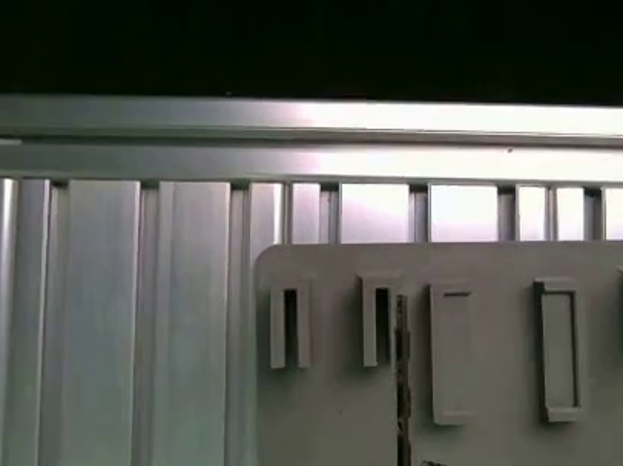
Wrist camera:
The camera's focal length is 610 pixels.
Query: Please tell me the depth of point (530,426) as seen from the camera. Tell me briefly.
Result: Point (530,426) has a depth from the camera of 25.0 cm.
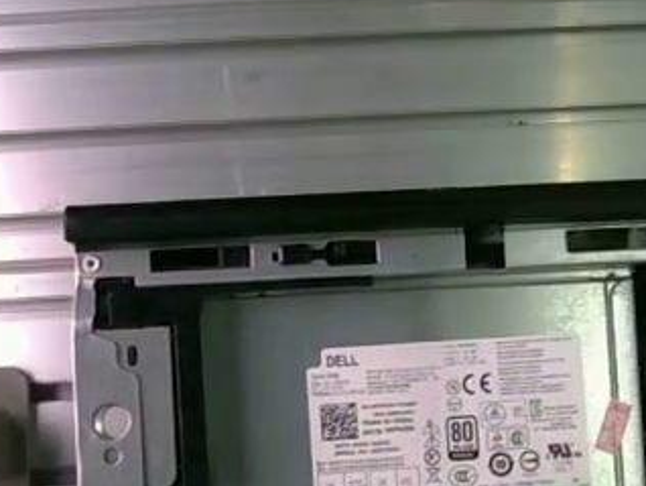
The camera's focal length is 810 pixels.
Query: Please tell me the depth of point (435,21) as seen from the camera. Tell me briefly.
Result: Point (435,21) has a depth from the camera of 40.2 cm.
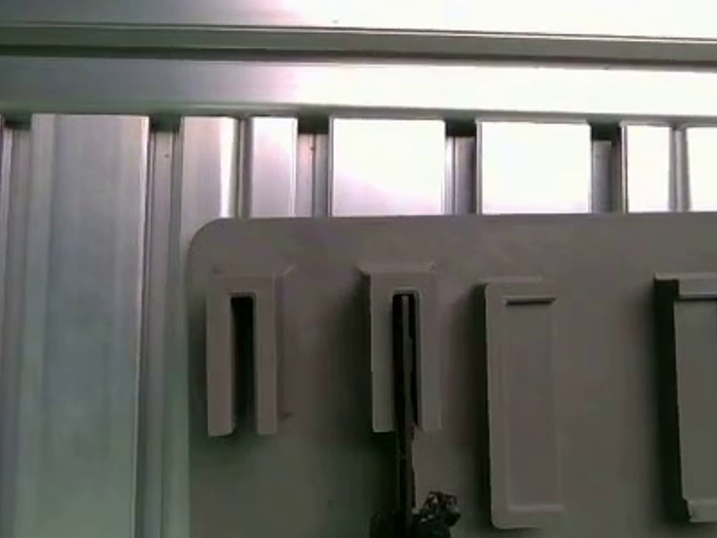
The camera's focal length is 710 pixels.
Query: Please tell me the depth of point (465,422) as seen from the camera. Tell me briefly.
Result: Point (465,422) has a depth from the camera of 18.1 cm.
